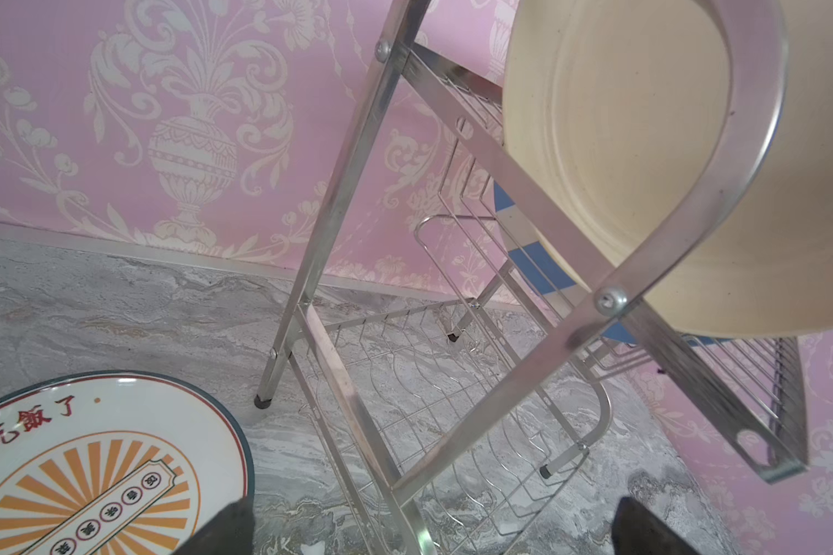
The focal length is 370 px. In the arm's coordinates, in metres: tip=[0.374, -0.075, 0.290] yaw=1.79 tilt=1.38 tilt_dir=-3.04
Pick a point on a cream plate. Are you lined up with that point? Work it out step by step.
Cream plate: at (64, 488)
Where the gripper would land if lowered vertically: below the picture
Error right in the picture ≈ -0.150 m
Error up in the picture ≈ 0.087 m
Picture right, in the arm's axes = (cos(yaw), sin(yaw)) = (cos(1.79), sin(1.79)) = (-0.217, 0.976)
Picture up, in the arm's axes = (-sin(yaw), cos(yaw)) = (-0.976, -0.217)
Move = error right × picture right + error up × picture up = -0.150 × (-0.217, 0.976) + 0.087 × (-0.976, -0.217) = (-0.052, -0.165) m
New position = tip + move = (0.374, -0.075) + (-0.052, -0.165) = (0.322, -0.240) m
Length of the move = √((-0.052)² + (-0.165)²) = 0.173 m
Lined up (within 0.02 m)? 0.173 ≥ 0.02, so no
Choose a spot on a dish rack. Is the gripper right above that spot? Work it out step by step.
Dish rack: at (457, 442)
Where the gripper would land if lowered vertically: below the picture
Error right in the picture ≈ 0.045 m
Error up in the picture ≈ 0.063 m
Picture right, in the arm's axes = (cos(yaw), sin(yaw)) = (cos(1.79), sin(1.79)) = (-0.217, 0.976)
Picture up, in the arm's axes = (-sin(yaw), cos(yaw)) = (-0.976, -0.217)
Move = error right × picture right + error up × picture up = 0.045 × (-0.217, 0.976) + 0.063 × (-0.976, -0.217) = (-0.071, 0.030) m
New position = tip + move = (0.374, -0.075) + (-0.071, 0.030) = (0.303, -0.045) m
Length of the move = √((-0.071)² + 0.030²) = 0.077 m
Lined up (within 0.02 m)? 0.077 ≥ 0.02, so no
